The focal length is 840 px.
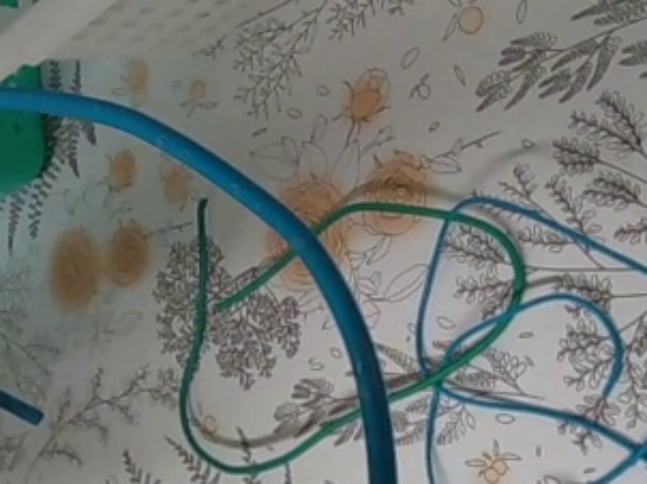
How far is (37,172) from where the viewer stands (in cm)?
42.7

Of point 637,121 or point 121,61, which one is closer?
point 637,121

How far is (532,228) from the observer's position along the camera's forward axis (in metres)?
0.26

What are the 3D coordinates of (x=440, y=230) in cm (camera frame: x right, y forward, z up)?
(3.9, 28.1, 0.4)

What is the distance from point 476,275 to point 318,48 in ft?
0.36

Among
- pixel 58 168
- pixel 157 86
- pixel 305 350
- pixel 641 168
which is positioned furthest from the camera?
pixel 58 168

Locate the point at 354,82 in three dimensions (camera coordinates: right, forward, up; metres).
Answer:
(0.012, 0.308, 0.059)

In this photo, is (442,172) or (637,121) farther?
(442,172)

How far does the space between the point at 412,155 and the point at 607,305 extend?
0.09 m

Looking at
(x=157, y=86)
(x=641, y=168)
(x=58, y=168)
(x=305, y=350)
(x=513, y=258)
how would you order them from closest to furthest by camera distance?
1. (x=641, y=168)
2. (x=513, y=258)
3. (x=305, y=350)
4. (x=157, y=86)
5. (x=58, y=168)

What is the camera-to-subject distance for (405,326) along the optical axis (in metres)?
0.29

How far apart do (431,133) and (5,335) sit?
0.885 feet

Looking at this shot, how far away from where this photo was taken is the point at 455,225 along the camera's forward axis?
0.909 feet

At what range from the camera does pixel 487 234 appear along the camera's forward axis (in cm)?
26.9

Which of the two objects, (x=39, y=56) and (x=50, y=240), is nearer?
(x=39, y=56)

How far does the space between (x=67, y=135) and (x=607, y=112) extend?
0.27 meters

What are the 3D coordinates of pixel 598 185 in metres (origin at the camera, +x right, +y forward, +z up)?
(0.082, 0.247, 0.017)

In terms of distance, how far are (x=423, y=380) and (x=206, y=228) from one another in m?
0.12

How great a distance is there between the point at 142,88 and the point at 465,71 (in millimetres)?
169

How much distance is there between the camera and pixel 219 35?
1.111 feet

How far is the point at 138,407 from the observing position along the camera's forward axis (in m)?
0.37

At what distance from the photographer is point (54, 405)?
411 millimetres

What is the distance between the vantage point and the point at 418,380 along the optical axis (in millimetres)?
280
